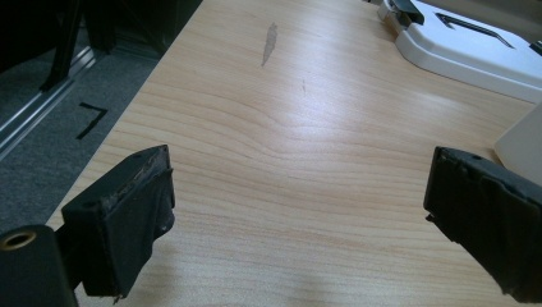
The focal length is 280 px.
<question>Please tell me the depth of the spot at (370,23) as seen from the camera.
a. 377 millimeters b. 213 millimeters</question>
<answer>a</answer>
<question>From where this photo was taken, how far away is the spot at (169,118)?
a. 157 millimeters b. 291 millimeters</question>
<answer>a</answer>
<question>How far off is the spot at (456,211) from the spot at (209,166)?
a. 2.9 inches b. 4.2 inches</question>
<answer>b</answer>
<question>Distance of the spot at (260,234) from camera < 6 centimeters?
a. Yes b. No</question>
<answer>b</answer>
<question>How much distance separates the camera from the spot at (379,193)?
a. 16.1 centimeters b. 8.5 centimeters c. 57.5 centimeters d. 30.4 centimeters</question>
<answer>a</answer>
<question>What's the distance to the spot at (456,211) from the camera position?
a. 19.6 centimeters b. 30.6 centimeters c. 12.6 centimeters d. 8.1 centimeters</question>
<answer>d</answer>
